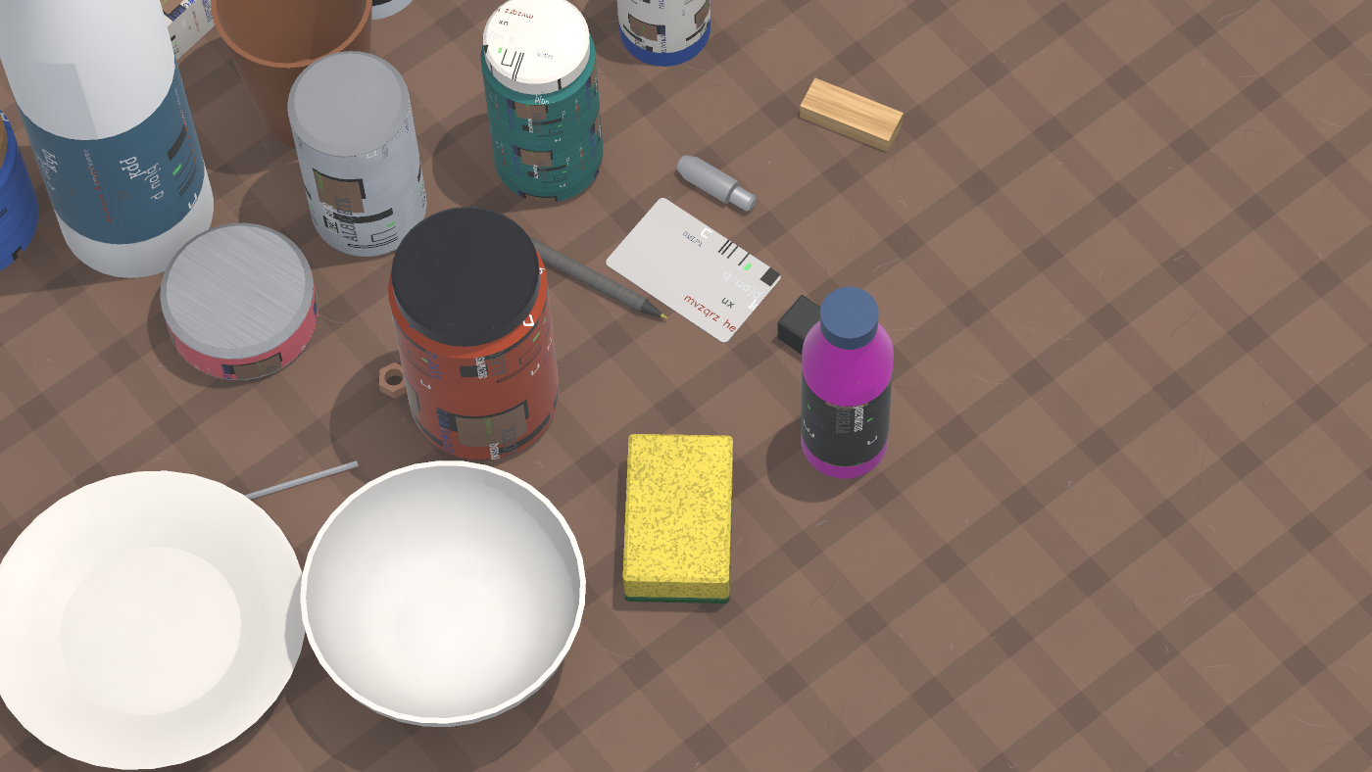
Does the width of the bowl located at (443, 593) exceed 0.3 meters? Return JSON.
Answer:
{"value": false}
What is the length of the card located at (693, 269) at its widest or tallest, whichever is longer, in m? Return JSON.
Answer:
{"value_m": 0.09}
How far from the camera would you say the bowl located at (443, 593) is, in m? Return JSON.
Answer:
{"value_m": 2.02}
